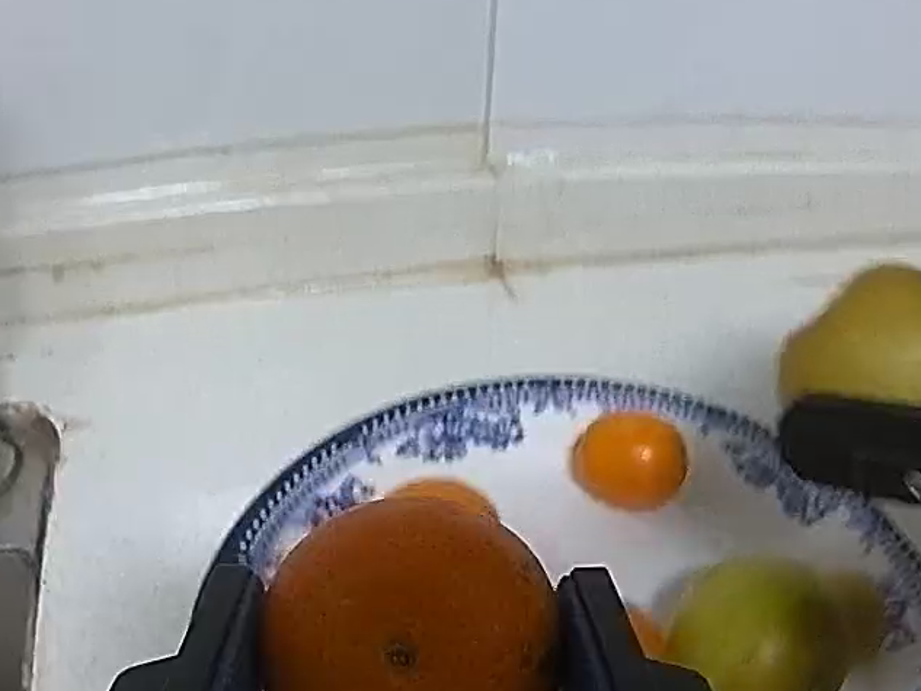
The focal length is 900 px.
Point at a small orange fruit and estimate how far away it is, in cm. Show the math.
Pixel: (632, 460)
Edges: (578, 436), (683, 482)
Apparent size = sqrt((683 - 578)^2 + (482 - 436)^2) = 115 px
Actual size: about 3.7 cm
Depth = focal length * actual size / apparent size = 900 * 3.7 / 115 = 29.0 cm
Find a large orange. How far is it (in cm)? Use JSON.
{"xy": [409, 656], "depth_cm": 9.9}
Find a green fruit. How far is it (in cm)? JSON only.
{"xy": [755, 656], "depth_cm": 19.0}
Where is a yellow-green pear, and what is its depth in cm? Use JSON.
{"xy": [894, 339], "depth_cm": 15.3}
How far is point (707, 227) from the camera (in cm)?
40.0
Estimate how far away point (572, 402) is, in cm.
30.6
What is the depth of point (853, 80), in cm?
38.0
